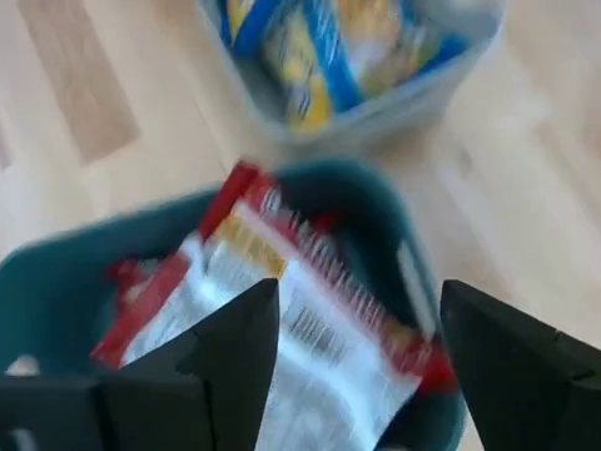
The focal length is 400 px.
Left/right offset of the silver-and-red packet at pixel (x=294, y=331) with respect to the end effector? Left: 2.2 centimetres
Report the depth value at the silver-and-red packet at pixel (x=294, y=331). 17.5 centimetres
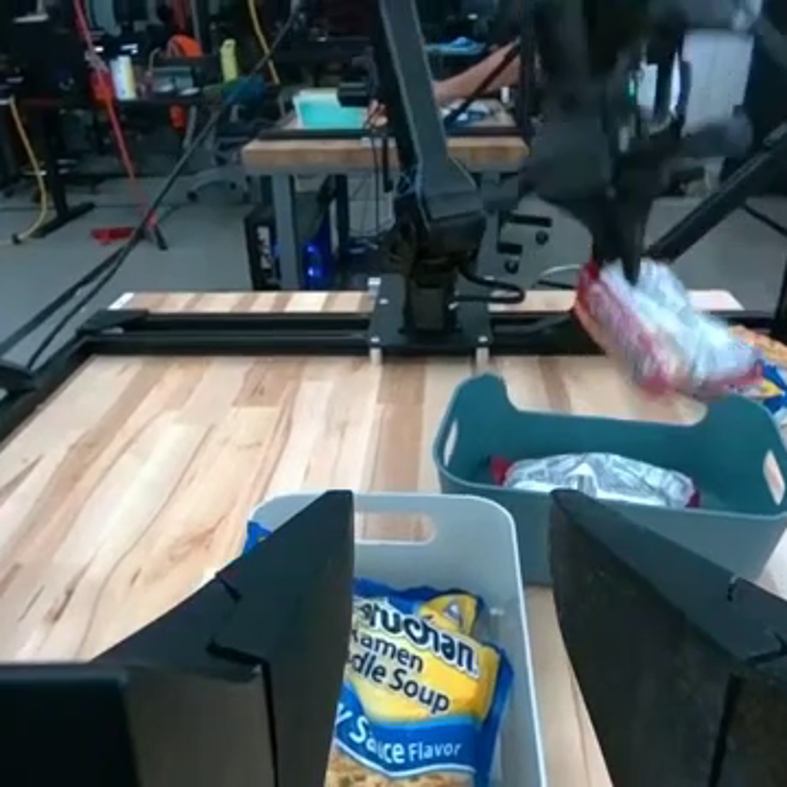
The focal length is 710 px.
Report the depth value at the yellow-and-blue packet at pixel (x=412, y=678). 29.6 centimetres
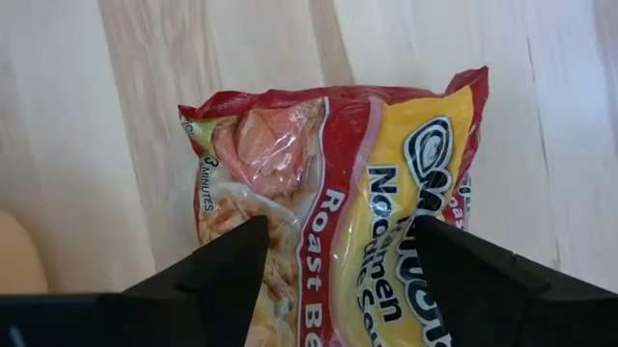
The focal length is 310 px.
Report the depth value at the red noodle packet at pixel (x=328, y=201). 9.3 centimetres
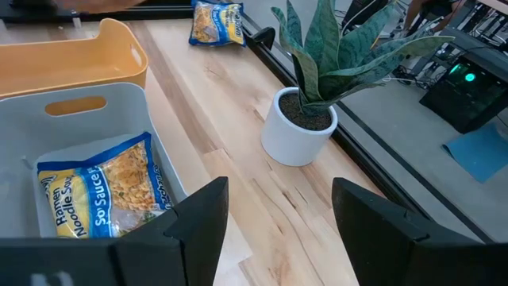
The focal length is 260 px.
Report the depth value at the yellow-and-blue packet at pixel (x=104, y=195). 24.9 centimetres
